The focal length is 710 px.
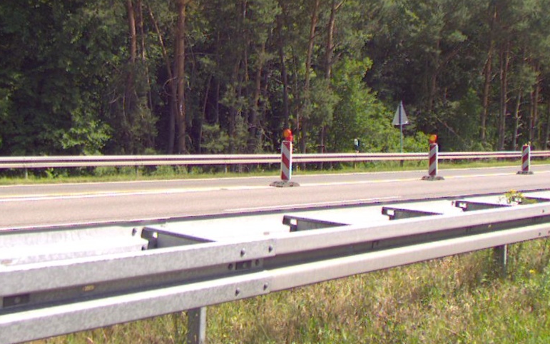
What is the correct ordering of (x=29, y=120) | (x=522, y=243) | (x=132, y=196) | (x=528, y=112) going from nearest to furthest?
(x=522, y=243) → (x=132, y=196) → (x=29, y=120) → (x=528, y=112)

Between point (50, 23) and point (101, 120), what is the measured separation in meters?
4.94

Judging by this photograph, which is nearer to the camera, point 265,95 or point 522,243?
point 522,243

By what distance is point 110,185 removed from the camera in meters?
17.8

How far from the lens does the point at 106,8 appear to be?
25926 mm

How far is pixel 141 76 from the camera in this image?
29213mm

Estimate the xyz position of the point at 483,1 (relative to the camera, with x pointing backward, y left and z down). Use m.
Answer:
(-49.15, -13.25, -10.75)

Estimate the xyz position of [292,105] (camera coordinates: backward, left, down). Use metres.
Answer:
(-40.57, -0.84, -3.57)

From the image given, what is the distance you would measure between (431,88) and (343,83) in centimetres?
1583

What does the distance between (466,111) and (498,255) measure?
4470 cm

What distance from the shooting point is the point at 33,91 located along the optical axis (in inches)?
1083

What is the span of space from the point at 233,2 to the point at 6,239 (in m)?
29.7

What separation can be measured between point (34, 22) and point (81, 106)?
3.86 meters

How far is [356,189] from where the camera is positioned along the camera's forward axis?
18691 millimetres

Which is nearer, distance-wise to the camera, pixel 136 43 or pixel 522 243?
pixel 522 243

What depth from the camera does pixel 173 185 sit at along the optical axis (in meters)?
18.7

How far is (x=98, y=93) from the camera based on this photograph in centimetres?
2937

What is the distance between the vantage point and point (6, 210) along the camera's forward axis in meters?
10.9

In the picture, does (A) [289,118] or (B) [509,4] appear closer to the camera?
(A) [289,118]

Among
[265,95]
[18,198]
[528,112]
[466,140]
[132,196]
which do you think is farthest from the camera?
[528,112]

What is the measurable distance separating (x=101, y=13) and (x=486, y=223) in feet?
72.0

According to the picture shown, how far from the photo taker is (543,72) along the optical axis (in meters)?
64.3

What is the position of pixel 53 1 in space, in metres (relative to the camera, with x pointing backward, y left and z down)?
(-27.46, 8.96, -6.68)
